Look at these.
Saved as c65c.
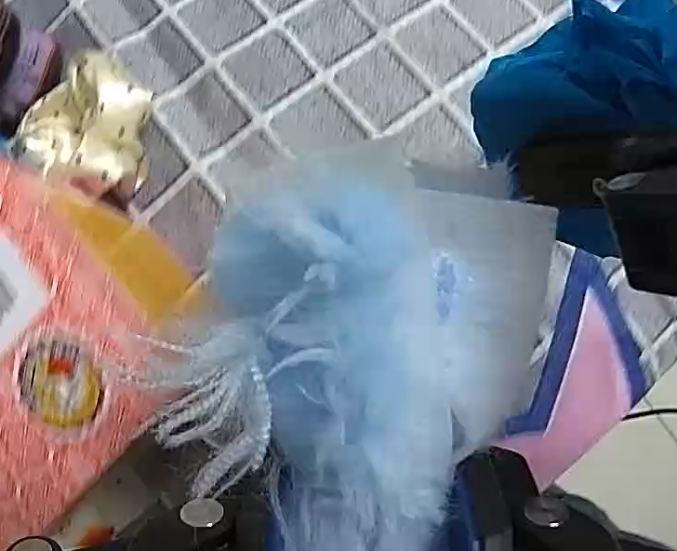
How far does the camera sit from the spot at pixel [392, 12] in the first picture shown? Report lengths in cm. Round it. 27 cm
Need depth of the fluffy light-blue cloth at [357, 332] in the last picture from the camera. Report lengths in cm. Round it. 9 cm
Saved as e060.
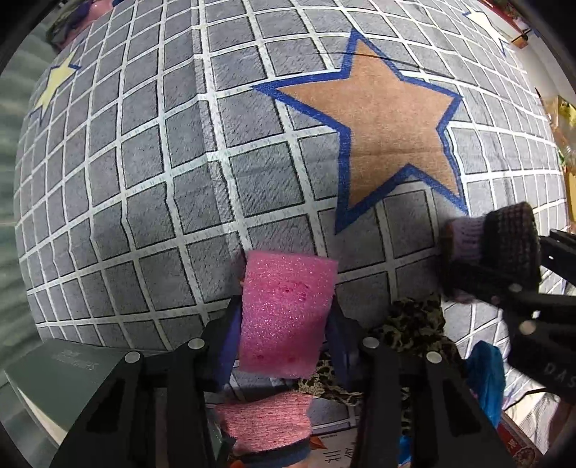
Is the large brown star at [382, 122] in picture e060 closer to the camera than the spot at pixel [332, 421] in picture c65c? No
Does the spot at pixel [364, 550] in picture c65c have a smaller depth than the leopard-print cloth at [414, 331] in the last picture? Yes
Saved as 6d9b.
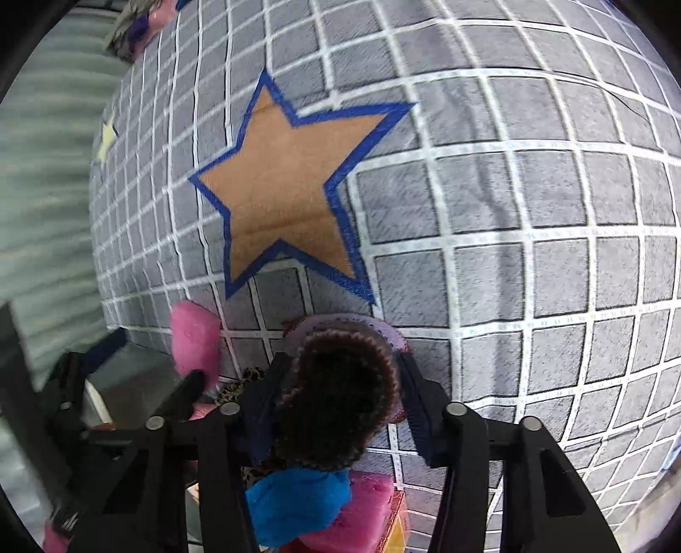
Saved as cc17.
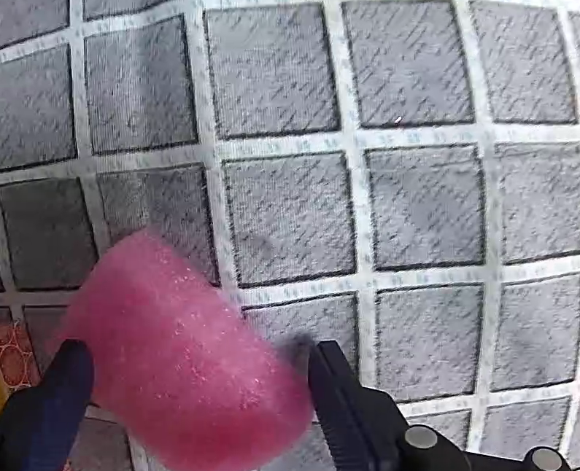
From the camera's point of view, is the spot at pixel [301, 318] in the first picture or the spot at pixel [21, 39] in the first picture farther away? The spot at pixel [21, 39] in the first picture
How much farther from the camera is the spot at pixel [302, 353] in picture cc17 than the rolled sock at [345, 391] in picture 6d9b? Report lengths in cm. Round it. 3 cm
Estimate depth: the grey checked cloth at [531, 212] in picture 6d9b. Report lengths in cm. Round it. 9 cm
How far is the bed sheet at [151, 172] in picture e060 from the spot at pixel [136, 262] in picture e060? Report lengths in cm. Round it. 6 cm
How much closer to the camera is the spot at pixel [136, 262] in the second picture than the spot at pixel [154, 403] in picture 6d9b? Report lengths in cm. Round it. 7 cm
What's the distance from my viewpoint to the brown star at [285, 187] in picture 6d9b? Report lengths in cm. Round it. 14 cm
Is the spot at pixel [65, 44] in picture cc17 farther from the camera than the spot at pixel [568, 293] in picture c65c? No
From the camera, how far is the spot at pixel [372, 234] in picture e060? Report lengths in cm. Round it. 12 cm
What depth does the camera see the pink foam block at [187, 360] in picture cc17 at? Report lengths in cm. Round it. 12 cm
